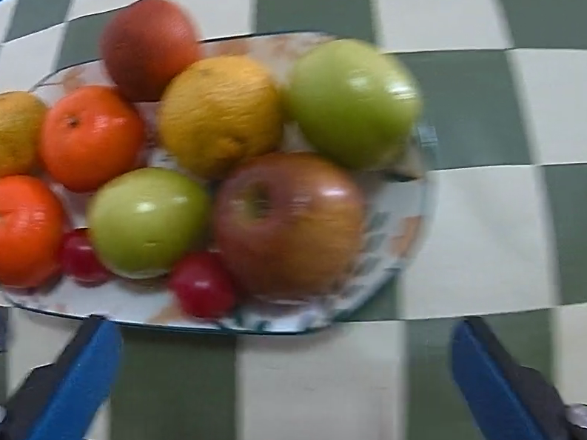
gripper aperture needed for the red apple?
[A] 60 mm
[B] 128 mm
[A] 60 mm
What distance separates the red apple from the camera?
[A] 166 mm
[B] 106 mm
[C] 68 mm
[A] 166 mm
